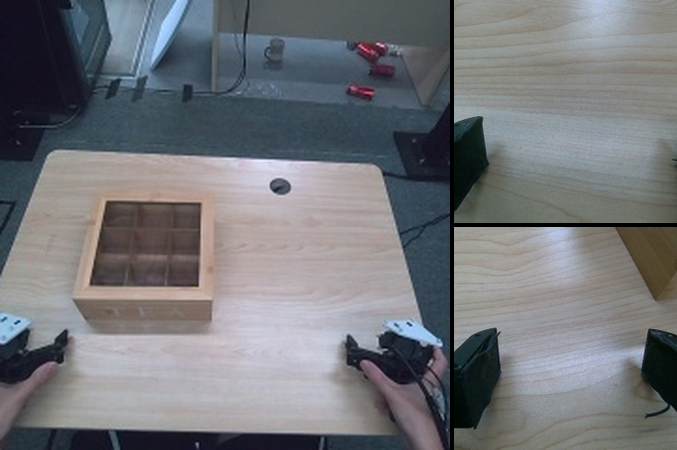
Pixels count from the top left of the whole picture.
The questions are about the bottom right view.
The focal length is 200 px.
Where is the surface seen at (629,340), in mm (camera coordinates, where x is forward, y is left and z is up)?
(116, -35, -1)

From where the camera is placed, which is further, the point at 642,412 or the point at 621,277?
the point at 621,277

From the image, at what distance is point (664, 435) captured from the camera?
96 millimetres

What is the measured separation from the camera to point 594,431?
9.5 centimetres

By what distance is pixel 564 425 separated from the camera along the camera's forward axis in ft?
0.312

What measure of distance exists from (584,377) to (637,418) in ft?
0.102

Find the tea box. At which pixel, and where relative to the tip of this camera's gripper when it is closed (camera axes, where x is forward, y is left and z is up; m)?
(675, 259), offset (-0.007, -0.053, 0.042)

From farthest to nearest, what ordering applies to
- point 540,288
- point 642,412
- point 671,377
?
1. point 540,288
2. point 642,412
3. point 671,377

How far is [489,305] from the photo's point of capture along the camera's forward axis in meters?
0.122

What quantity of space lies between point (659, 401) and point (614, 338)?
3.8 centimetres

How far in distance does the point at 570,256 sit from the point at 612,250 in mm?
31

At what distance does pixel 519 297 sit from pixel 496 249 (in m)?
0.047

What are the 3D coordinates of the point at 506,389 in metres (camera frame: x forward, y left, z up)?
(0.101, 0.030, -0.026)

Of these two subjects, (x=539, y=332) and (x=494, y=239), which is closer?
(x=539, y=332)

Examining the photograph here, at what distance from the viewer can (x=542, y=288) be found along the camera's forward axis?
0.129 m

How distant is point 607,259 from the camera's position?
5.63 inches

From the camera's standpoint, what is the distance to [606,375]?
107 mm

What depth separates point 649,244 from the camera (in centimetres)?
12.2
